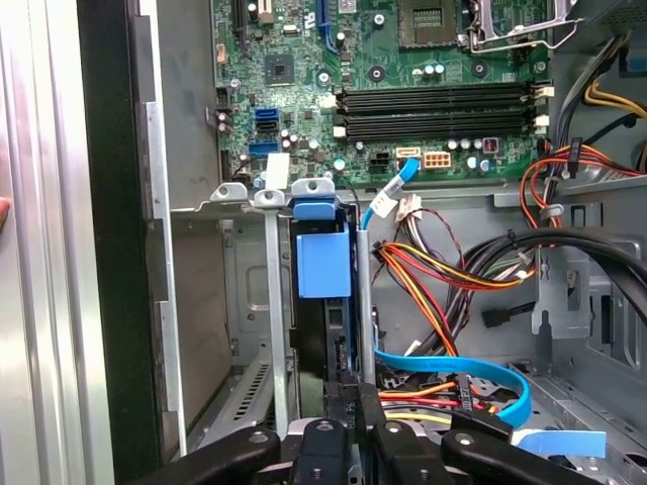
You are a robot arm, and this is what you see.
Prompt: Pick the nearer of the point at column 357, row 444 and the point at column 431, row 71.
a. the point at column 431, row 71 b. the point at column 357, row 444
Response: b.

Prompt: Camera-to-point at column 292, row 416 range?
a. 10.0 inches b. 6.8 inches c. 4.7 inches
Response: b.

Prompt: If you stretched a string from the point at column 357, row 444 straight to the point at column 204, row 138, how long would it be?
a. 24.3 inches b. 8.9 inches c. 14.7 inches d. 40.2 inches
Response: b.

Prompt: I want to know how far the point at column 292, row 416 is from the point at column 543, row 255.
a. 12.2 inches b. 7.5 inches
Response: b.

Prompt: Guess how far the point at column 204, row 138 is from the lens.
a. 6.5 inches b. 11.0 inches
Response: b.

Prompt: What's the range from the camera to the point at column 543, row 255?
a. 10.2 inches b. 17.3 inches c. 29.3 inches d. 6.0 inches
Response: a.

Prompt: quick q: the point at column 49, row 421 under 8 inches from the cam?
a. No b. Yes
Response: a.

